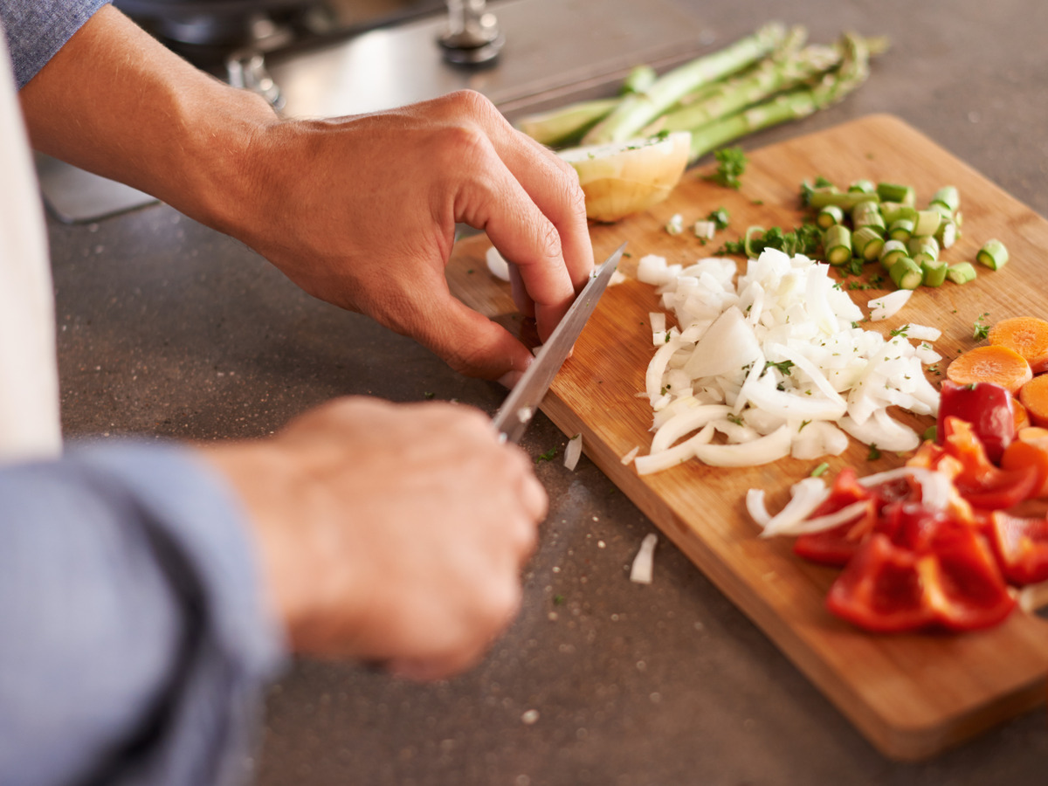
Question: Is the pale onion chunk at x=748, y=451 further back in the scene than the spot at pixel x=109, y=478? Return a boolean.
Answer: True

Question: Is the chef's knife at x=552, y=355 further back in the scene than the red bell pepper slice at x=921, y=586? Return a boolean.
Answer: True

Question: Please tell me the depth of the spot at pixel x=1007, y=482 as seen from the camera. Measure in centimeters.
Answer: 52.8 centimeters.

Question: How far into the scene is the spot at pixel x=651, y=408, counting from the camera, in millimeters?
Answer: 582 millimeters.

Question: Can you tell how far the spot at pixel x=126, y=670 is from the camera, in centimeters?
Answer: 37.9 centimeters.

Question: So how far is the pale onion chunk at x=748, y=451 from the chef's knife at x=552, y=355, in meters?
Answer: 0.085 meters.

